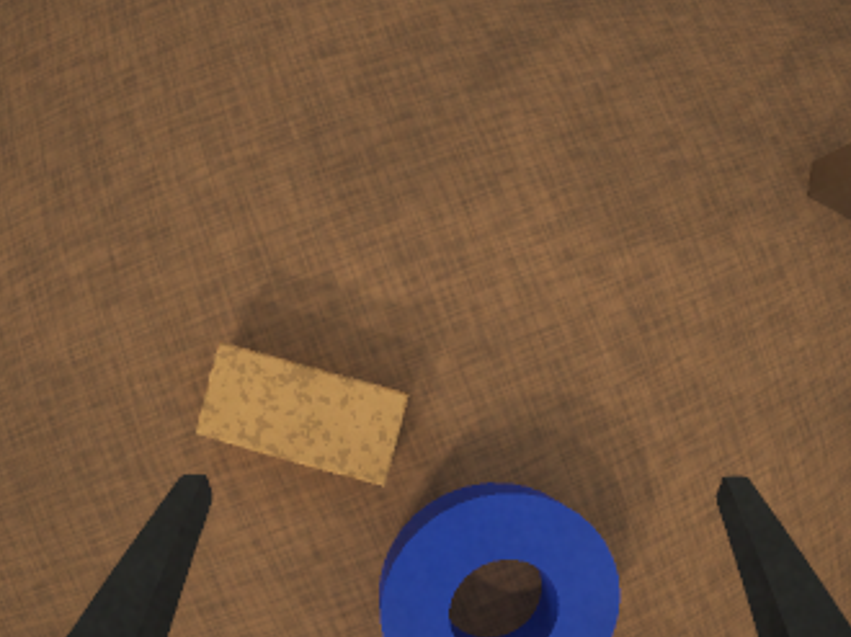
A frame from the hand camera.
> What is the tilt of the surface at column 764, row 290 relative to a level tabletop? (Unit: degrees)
0°
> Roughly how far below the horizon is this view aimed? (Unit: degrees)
82°
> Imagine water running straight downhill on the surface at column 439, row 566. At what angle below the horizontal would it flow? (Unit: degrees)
0°
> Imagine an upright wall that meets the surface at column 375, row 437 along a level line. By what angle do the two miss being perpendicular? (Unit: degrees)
0°
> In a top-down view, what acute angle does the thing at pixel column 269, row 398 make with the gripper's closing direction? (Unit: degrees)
15°
